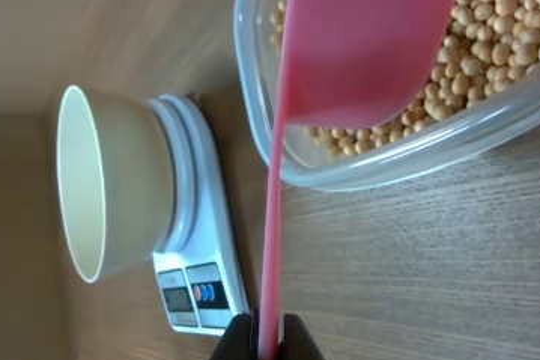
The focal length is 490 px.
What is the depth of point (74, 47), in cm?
85.4
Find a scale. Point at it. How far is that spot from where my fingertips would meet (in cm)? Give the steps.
Where the fingertips would meet: pixel (267, 338), depth ≈ 9.5 cm
Scale: pixel (194, 256), depth ≈ 42.0 cm
Ahead = object depth - fingertip depth = 42.0 - 9.5 = 32.5 cm
Right of the fingertips ≈ -6.3 cm
Down from the fingertips ≈ 4.9 cm
Straight-line distance = √(ahead² + right² + down²) = √(32.5² + (-6.3)² + 4.9²) = 33.5 cm
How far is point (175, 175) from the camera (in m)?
0.40
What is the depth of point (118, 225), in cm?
35.7
